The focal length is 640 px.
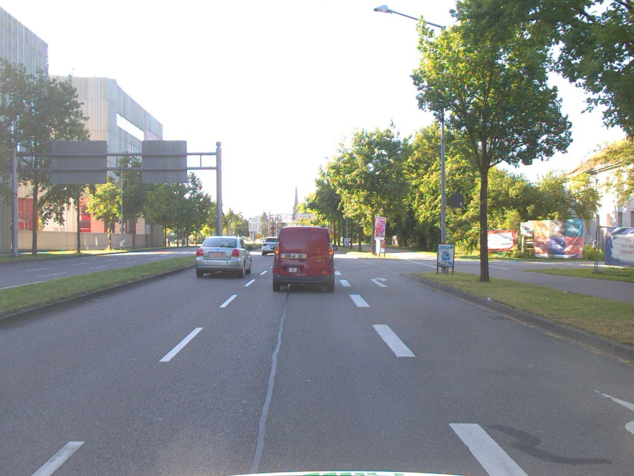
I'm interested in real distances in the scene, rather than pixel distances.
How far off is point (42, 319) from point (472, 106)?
13.2 metres

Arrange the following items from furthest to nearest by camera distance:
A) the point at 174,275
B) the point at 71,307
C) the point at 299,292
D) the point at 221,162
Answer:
the point at 221,162, the point at 174,275, the point at 299,292, the point at 71,307

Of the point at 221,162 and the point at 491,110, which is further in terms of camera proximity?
the point at 221,162

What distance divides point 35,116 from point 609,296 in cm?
4645

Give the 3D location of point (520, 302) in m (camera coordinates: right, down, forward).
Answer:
(4.40, 1.33, 13.84)

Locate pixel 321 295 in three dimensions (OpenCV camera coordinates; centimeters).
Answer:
(11, 145, 1682)

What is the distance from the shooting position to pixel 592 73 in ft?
33.0

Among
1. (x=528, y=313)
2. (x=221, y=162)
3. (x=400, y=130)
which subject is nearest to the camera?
(x=528, y=313)

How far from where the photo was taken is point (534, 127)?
1957cm

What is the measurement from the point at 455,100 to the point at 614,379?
13.0m

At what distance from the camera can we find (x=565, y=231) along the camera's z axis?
43.1m

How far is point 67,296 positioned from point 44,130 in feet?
121

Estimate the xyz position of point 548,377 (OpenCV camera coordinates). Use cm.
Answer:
(261, 150, 720)

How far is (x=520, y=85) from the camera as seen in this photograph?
1769 cm

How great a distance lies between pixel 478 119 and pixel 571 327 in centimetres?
969

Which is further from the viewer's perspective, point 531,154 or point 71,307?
point 531,154

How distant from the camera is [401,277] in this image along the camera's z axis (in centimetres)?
2511

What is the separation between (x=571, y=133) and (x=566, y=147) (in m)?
0.43

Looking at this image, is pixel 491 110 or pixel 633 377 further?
pixel 491 110

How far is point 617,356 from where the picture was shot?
28.3 feet

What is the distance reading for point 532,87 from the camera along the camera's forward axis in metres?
18.5

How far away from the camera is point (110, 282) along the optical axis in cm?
1690

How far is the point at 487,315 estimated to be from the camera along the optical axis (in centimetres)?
1297
